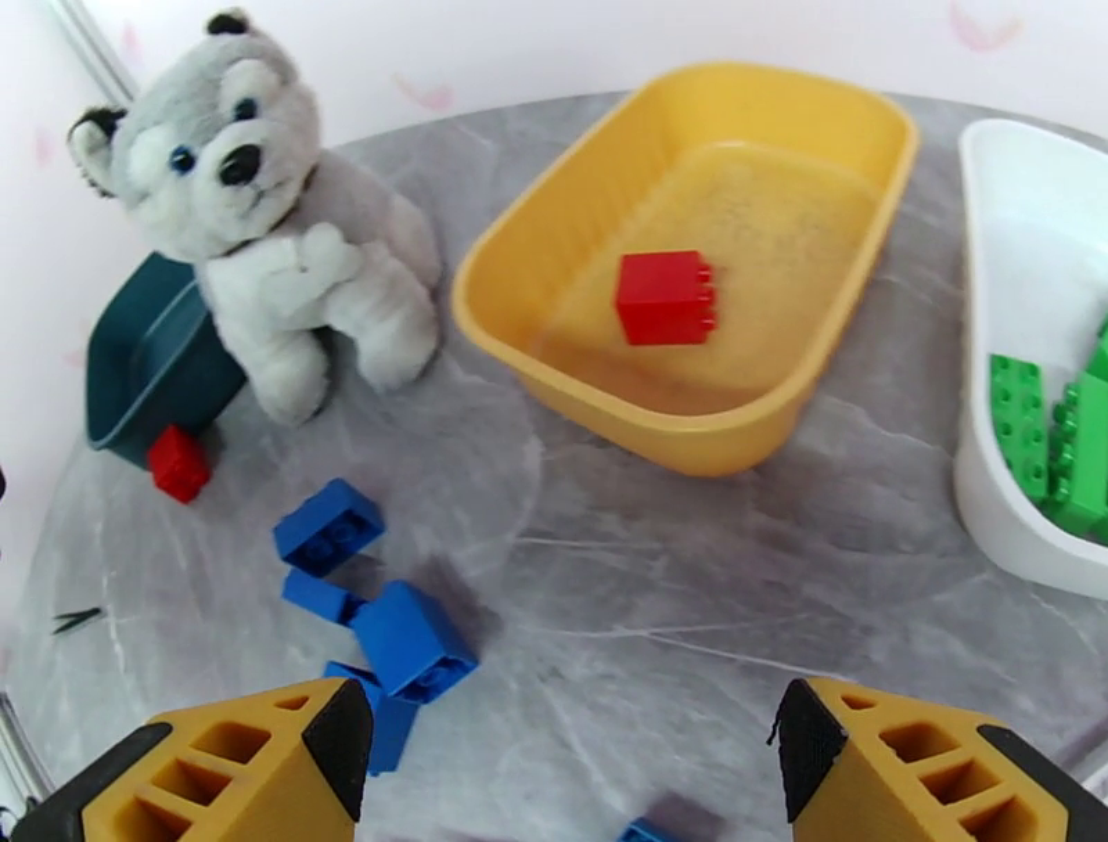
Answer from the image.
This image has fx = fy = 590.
### To help someone find the grey-and-white plush dog, should I tell them to look right of the single red brick at 666,297 in the image?
no

### For someone standing across from the camera and looking straight back at it, is the grey-and-white plush dog to the right or left of the single red brick at 666,297?
right

### Which side should I shove the white tray at 997,209 from, left or right, so it slides out of the frame across the closer side edge?
left

